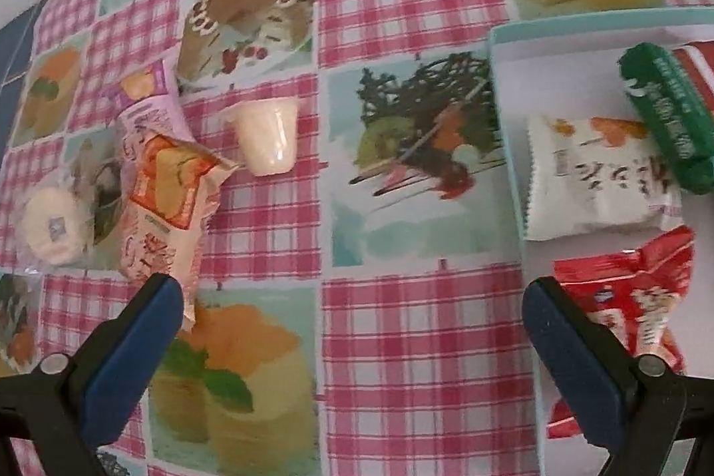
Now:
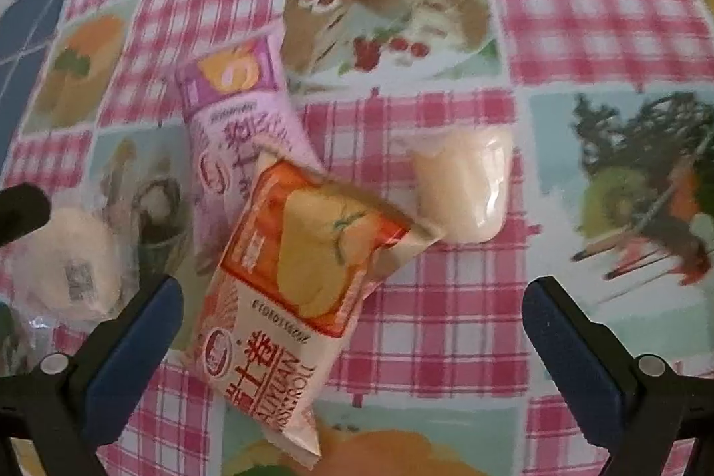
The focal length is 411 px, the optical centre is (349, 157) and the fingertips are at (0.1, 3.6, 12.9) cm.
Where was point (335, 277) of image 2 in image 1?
[179, 193]
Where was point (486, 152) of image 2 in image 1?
[268, 114]
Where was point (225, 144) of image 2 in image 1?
[135, 131]
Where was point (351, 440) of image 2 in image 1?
[216, 313]
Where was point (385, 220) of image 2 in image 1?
[203, 159]
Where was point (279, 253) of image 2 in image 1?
[155, 184]
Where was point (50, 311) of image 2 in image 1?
[40, 259]
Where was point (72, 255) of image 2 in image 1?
[51, 214]
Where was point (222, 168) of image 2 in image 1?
[134, 145]
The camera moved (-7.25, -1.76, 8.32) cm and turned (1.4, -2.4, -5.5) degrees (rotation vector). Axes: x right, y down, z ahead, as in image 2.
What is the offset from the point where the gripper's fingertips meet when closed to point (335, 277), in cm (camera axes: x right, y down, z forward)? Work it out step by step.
Same point in image 1: (179, 193)
Lens distortion: too large to triangulate
Depth ≈ 10.7 cm
Right of the camera = (x - centre x) · depth / focal length = (335 - 349) · 10.7 / 411 = -0.4 cm
Down from the camera = (y - centre y) · depth / focal length = (277 - 157) · 10.7 / 411 = 3.1 cm
Offset = (right, down, depth) - fingertips = (-0.4, 3.1, 10.7) - (0.1, 3.6, 12.9) = (-0.5, -0.5, -2.2) cm
If I closed now, would that point be between the fingertips? yes
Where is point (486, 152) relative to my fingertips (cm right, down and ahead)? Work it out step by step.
Same point in image 1: (268, 114)
Lens distortion: small
With the camera's turn undone = (268, 114) rotated by (-1.4, 2.4, 5.5) degrees = (290, 118)
Parallax in x = 290 - 486 = -196 px
Pixels from centre = 290 - 349 = -59 px
Depth = (focal length · move right - pixels from centre · move ahead) / parallax = (411 · (-7.25) - (-59) · 8.32) / (-196) = (-2979.75 - (-490.88)) / (-196) = -2488.87 / (-196) = 12.7 cm
Right of the camera ≈ 4.4 cm
Down from the camera ≈ -0.2 cm
Offset = (right, down, depth) - fingertips = (4.4, -0.2, 12.7) - (0.1, 3.6, 12.9) = (4.3, -3.8, -0.2) cm
If I closed now, would that point be between the fingertips? no
